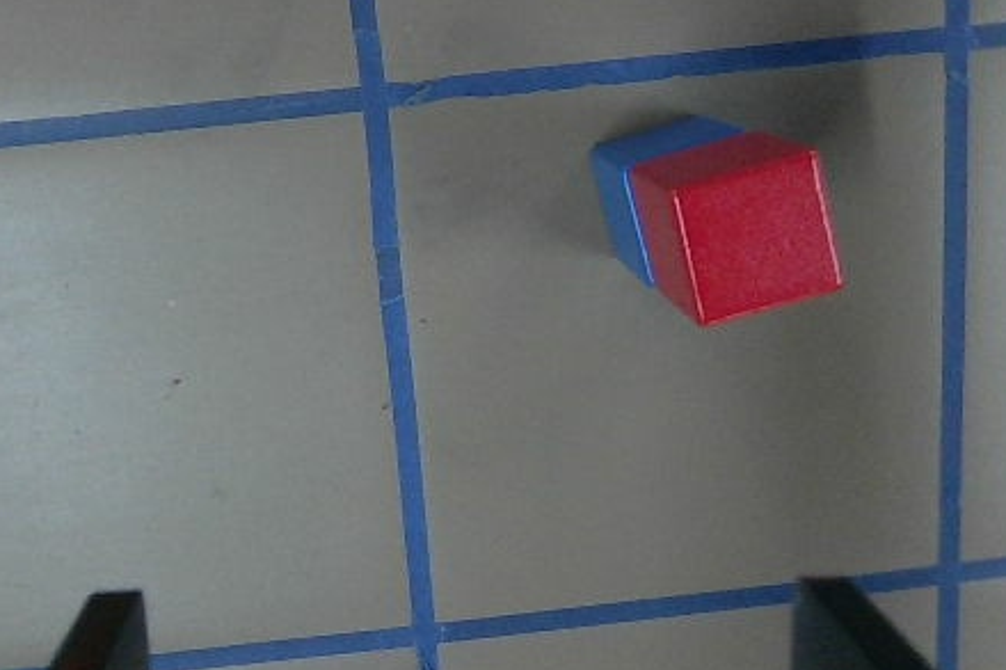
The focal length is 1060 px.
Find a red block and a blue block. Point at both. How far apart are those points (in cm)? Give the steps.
Red block: pixel (751, 225), depth ≈ 34.0 cm
Blue block: pixel (627, 161), depth ≈ 39.1 cm
Offset across the image ≈ 3.6 cm
Depth offset = 39.1 - 34.0 = 5.1 cm
Total distance = √(offset across the image² + depth offset²) = √(3.6² + 5.1²) = 6.2 cm
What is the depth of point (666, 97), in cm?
42.9
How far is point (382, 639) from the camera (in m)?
0.47
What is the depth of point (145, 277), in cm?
43.4
